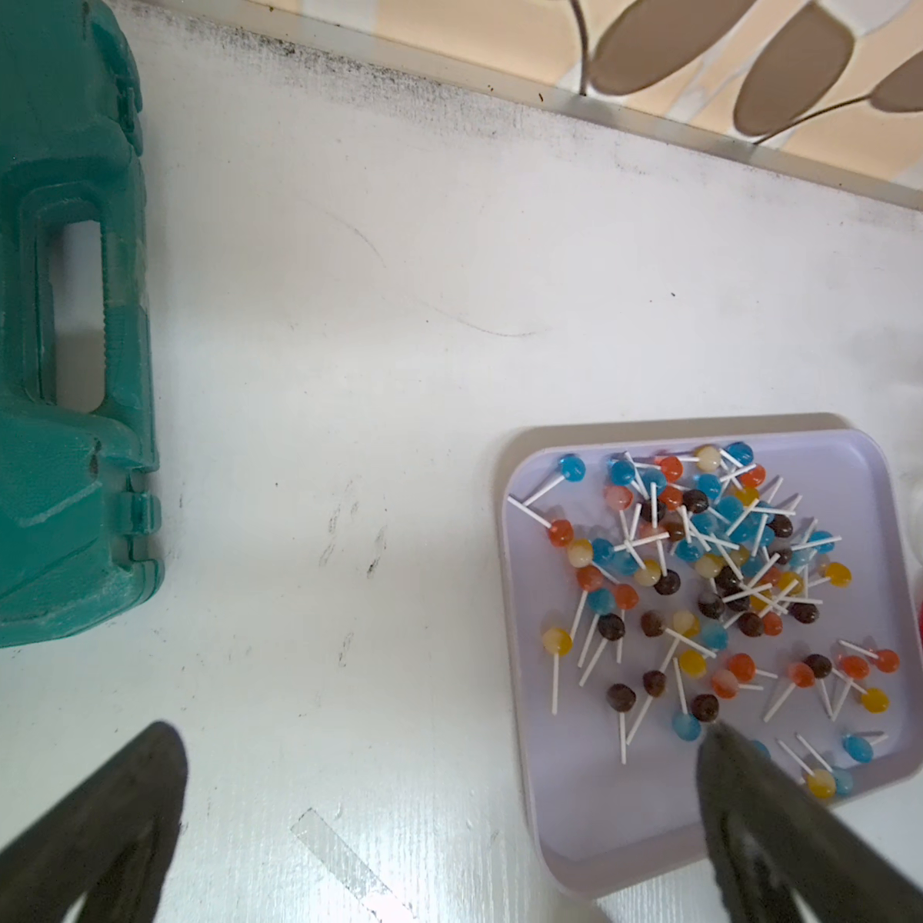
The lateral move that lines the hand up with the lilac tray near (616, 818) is 9.8 cm right.
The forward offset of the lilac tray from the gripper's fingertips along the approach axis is 11.1 cm.
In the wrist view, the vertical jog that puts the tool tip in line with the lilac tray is 21.2 cm down.
